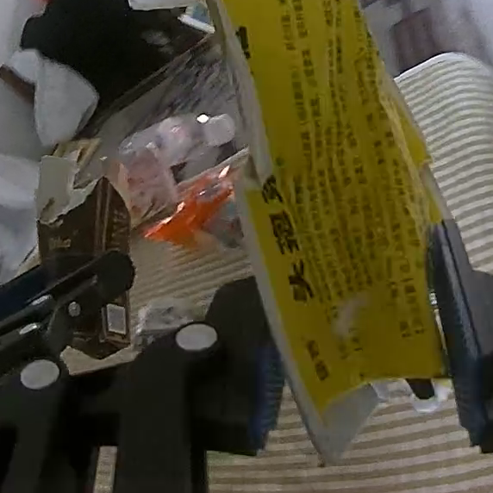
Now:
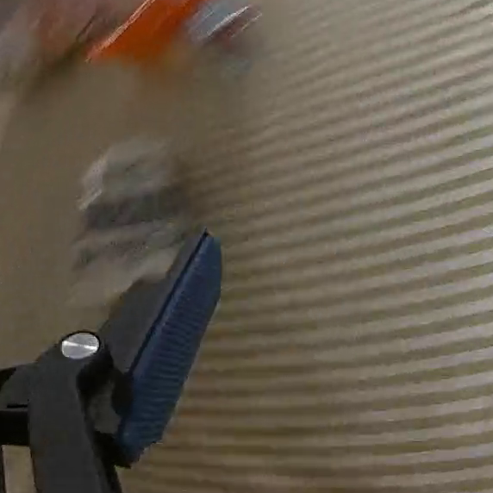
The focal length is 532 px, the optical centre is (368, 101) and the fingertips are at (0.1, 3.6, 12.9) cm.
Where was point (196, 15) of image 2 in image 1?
[217, 213]
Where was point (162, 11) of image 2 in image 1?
[195, 207]
